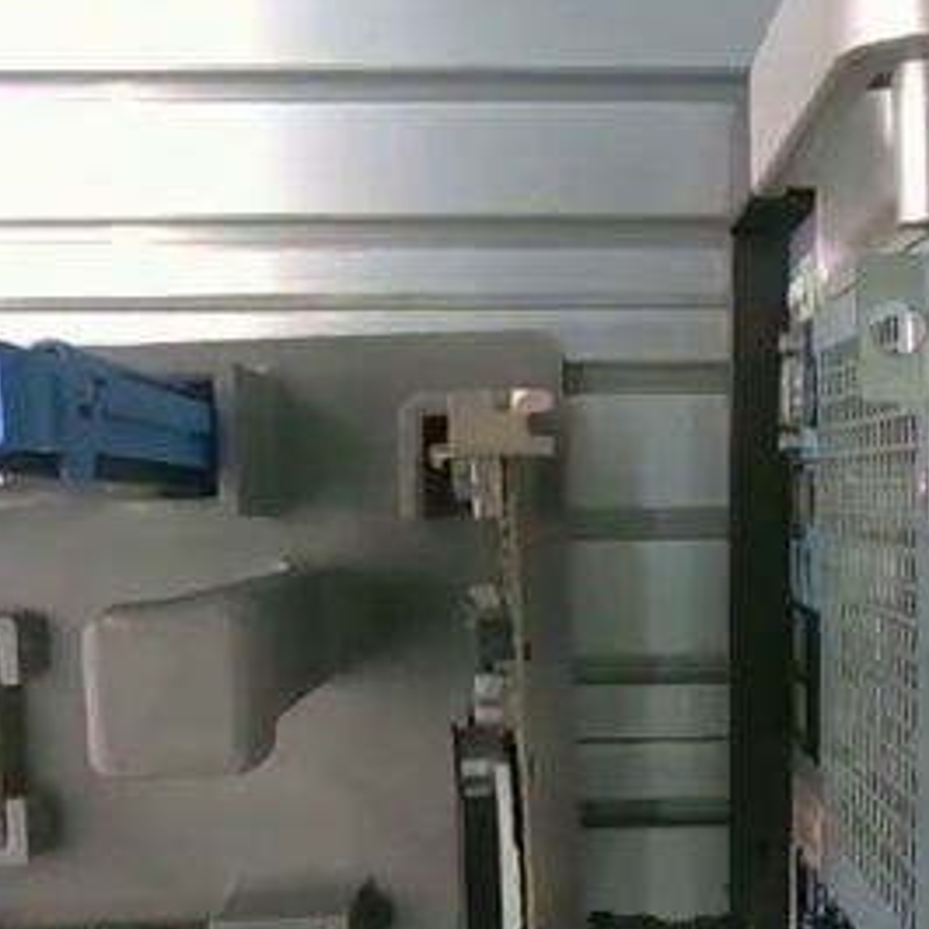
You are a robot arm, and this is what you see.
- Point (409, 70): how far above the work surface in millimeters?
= 0
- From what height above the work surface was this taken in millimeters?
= 372
